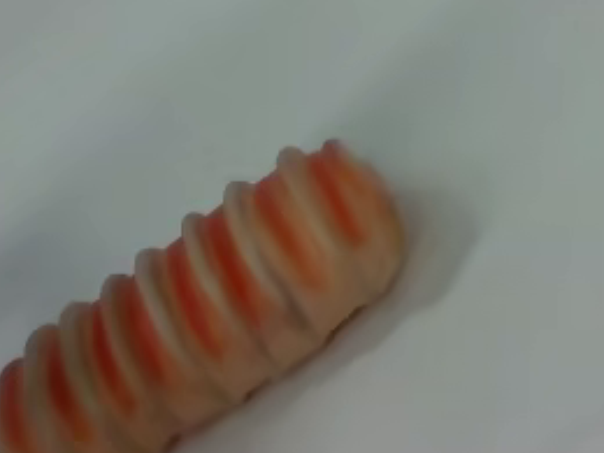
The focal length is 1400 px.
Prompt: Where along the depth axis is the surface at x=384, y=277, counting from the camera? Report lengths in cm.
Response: 41.8cm or so.

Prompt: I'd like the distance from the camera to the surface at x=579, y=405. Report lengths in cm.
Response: 35.1cm or so.

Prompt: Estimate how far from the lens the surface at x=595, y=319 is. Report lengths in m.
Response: The depth is 0.367m.

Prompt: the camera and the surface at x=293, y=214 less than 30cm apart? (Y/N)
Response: N

